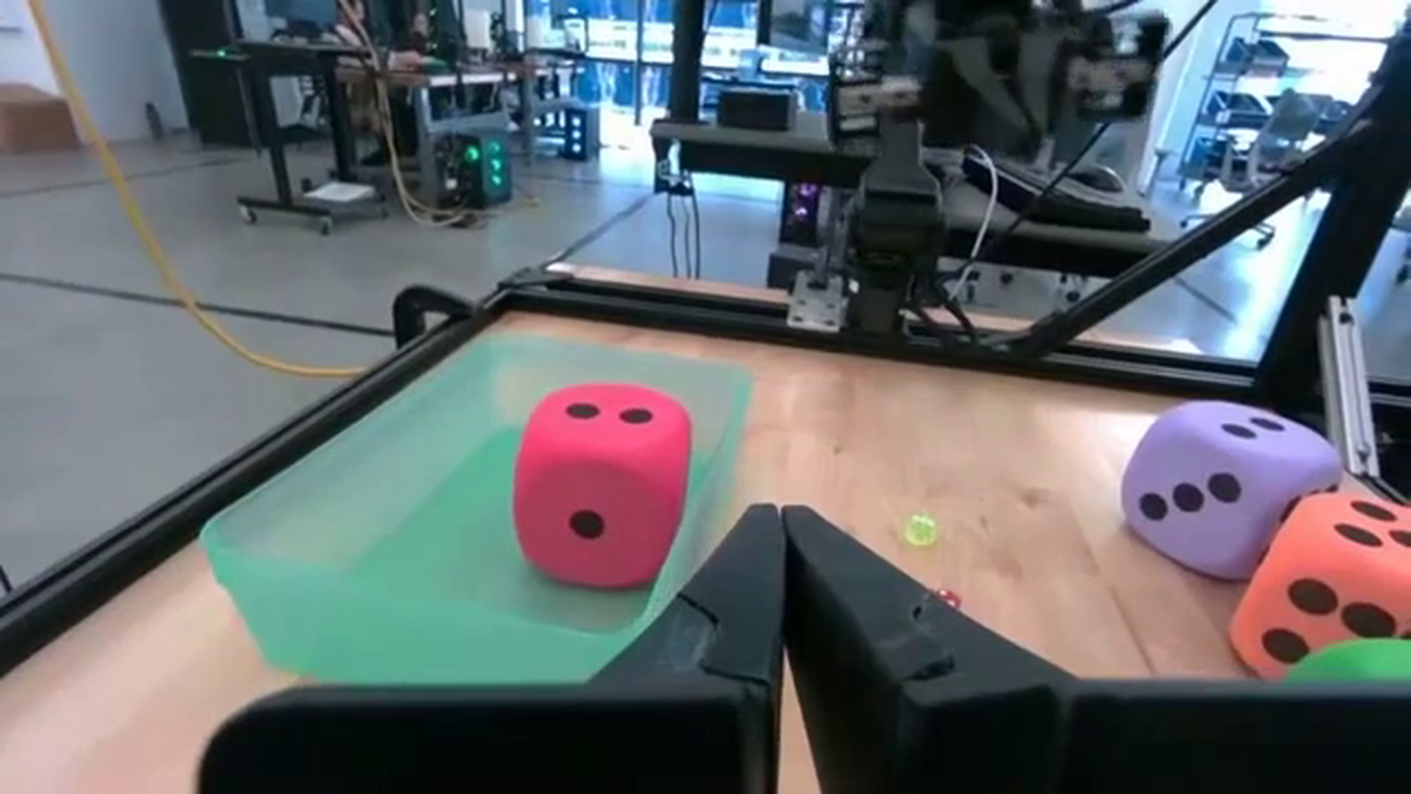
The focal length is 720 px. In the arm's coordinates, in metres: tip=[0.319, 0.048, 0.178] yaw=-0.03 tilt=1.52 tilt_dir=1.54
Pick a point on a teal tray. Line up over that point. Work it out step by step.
Teal tray: pixel (389, 594)
Spot straight below the gripper: below the image
Gap right in the image ~ -0.123 m
Gap up in the image ~ 0.124 m
Image right, in the arm's axes = (cos(yaw), sin(yaw)) = (cos(-0.03), sin(-0.03)) = (1.000, -0.030)
Image up, in the arm's axes = (-sin(yaw), cos(yaw)) = (0.030, 1.000)
Move = gap right * image right + gap up * image up = -0.123 * (1.000, -0.030) + 0.124 * (0.030, 1.000) = (-0.119, 0.128) m
Target = tip + move = (0.319, 0.048) + (-0.119, 0.128) = (0.200, 0.176) m
Distance to move = sqrt((-0.119)**2 + 0.128**2) = 0.175 m
Already lined up (within 0.02 m)? 0.175 >= 0.02, so no
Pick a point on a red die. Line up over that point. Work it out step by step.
Red die: pixel (605, 448)
Spot straight below the gripper: below the image
Gap right in the image ~ -0.053 m
Gap up in the image ~ 0.198 m
Image right, in the arm's axes = (cos(yaw), sin(yaw)) = (cos(-0.03), sin(-0.03)) = (1.000, -0.030)
Image up, in the arm's axes = (-sin(yaw), cos(yaw)) = (0.030, 1.000)
Move = gap right * image right + gap up * image up = -0.053 * (1.000, -0.030) + 0.198 * (0.030, 1.000) = (-0.047, 0.200) m
Target = tip + move = (0.319, 0.048) + (-0.047, 0.200) = (0.272, 0.248) m
Distance to move = sqrt((-0.047)**2 + 0.200**2) = 0.205 m
Already lined up (within 0.02 m)? 0.205 >= 0.02, so no
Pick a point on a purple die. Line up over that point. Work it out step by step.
Purple die: pixel (1226, 462)
Spot straight below the gripper: below the image
Gap right in the image ~ 0.276 m
Gap up in the image ~ 0.247 m
Image right, in the arm's axes = (cos(yaw), sin(yaw)) = (cos(-0.03), sin(-0.03)) = (1.000, -0.030)
Image up, in the arm's axes = (-sin(yaw), cos(yaw)) = (0.030, 1.000)
Move = gap right * image right + gap up * image up = 0.276 * (1.000, -0.030) + 0.247 * (0.030, 1.000) = (0.283, 0.239) m
Target = tip + move = (0.319, 0.048) + (0.283, 0.239) = (0.602, 0.287) m
Distance to move = sqrt(0.283**2 + 0.239**2) = 0.370 m
Already lined up (within 0.02 m)? 0.370 >= 0.02, so no
